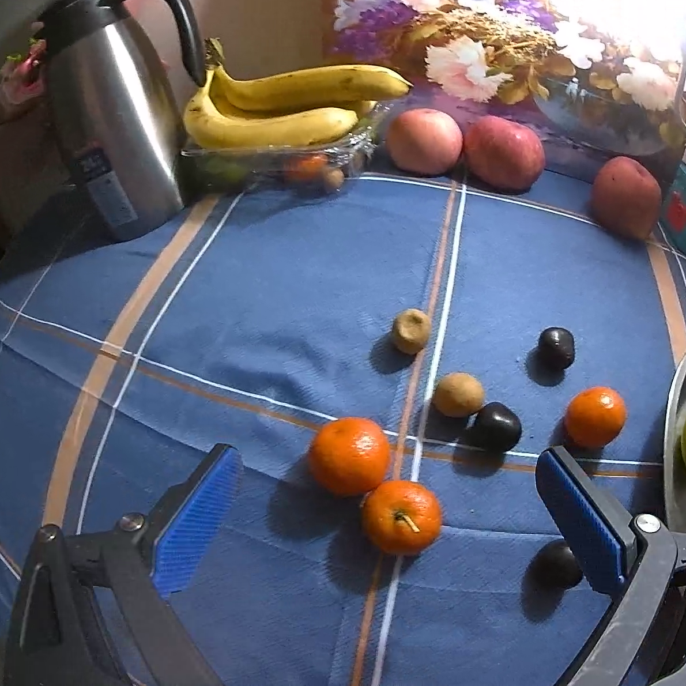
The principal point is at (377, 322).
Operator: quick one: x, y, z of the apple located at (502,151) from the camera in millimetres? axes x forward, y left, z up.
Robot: (271, -105, 171)
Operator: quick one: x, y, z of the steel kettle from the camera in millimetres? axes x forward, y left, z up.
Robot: (194, 226, 182)
